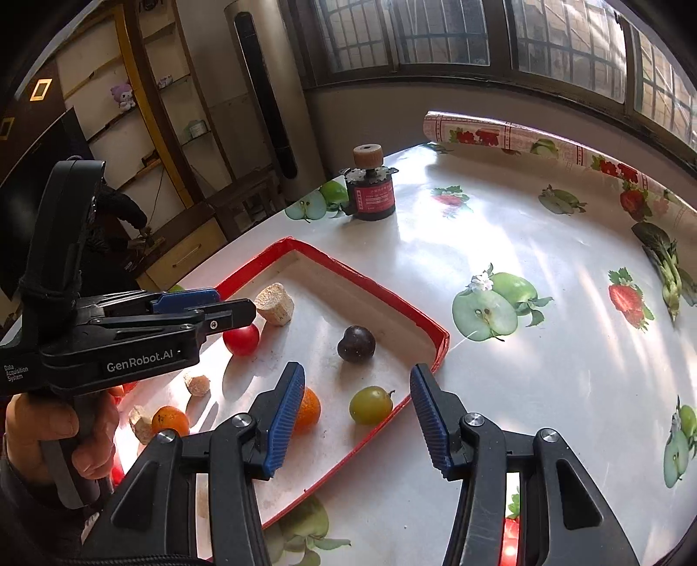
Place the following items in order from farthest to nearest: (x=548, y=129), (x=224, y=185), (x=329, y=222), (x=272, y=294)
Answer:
(x=224, y=185) → (x=548, y=129) → (x=329, y=222) → (x=272, y=294)

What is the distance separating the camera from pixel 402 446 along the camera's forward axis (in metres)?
0.158

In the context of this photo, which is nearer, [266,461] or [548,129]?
[266,461]

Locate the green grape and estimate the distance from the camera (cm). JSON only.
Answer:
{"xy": [371, 405], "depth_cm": 15.9}

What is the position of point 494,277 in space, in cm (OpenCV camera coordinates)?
(13.5, -2.2, 23.4)

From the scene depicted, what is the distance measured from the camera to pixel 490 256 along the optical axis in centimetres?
25.3

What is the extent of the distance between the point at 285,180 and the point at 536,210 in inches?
74.01

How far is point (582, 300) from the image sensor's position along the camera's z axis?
0.194 metres

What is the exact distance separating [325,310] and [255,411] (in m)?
0.163

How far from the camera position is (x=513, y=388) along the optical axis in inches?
6.50

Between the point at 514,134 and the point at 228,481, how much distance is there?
1.619ft

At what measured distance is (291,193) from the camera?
1.911 m

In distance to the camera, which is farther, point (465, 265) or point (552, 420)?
point (465, 265)

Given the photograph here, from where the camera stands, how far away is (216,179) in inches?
64.85

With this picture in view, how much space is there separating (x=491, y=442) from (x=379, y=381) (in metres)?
0.129

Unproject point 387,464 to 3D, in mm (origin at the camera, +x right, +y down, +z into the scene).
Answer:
(21, 108, 151)

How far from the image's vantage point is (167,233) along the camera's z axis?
1.496 metres

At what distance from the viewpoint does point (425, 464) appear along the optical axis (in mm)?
146
